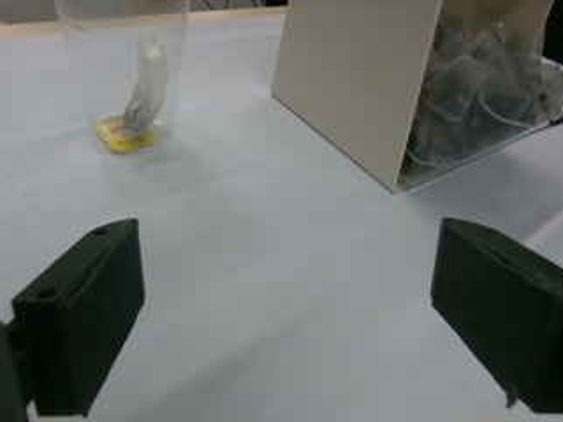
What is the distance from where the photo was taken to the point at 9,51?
27.2 centimetres

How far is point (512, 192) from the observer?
0.270 meters

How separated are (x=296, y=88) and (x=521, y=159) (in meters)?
0.184

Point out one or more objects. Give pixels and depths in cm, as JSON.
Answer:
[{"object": "box", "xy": [361, 80], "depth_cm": 22.6}, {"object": "cup", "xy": [124, 71], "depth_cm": 17.6}]

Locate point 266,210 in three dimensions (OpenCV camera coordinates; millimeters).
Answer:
(-8, 0, 209)

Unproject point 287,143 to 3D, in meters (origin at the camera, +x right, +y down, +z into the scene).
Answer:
(0.004, -0.045, 0.255)

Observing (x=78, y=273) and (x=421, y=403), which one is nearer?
(x=78, y=273)

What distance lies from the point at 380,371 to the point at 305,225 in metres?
0.080

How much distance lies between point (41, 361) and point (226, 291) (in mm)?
110

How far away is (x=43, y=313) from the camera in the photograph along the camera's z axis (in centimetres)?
6.0

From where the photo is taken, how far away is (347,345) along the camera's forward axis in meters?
0.165

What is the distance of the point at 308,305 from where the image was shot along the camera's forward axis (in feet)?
0.571

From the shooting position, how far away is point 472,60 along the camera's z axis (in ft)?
0.623

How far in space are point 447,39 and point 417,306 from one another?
0.429 ft

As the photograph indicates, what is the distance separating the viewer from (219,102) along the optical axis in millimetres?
275

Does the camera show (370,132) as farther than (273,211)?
Yes

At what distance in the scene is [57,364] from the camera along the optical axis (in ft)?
0.204

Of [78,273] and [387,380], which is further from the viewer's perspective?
[387,380]
